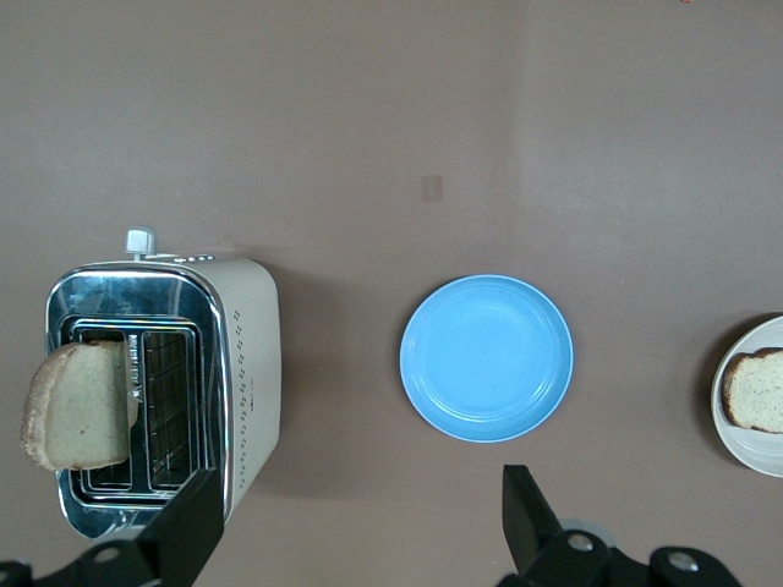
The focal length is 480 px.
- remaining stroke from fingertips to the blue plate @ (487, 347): 396 millimeters
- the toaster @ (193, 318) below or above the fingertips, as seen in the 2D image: above
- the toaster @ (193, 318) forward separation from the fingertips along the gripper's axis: 220 millimeters
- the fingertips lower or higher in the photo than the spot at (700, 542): higher
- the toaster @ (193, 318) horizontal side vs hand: left
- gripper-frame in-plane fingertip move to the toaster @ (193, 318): left: 152 millimeters, up: 27 millimeters
